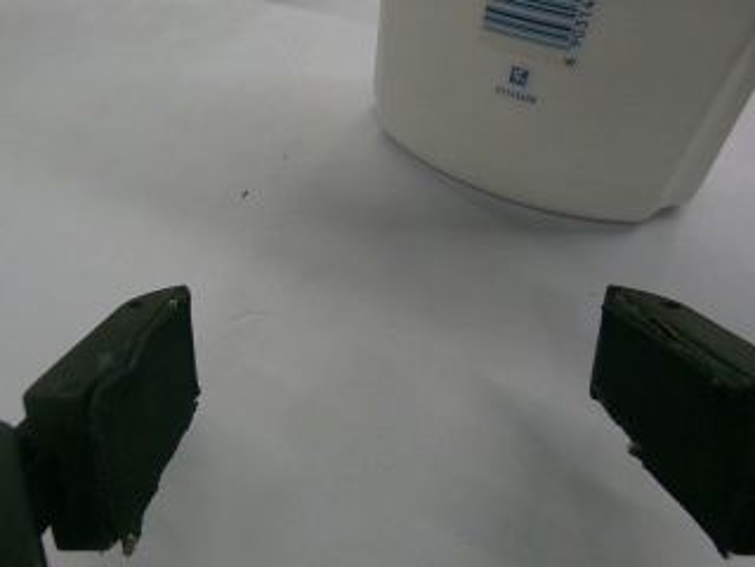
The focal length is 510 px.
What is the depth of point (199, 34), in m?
0.216
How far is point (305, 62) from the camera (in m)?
0.201
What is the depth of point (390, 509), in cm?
10.9
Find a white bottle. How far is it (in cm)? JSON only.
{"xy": [569, 100], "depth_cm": 12.1}
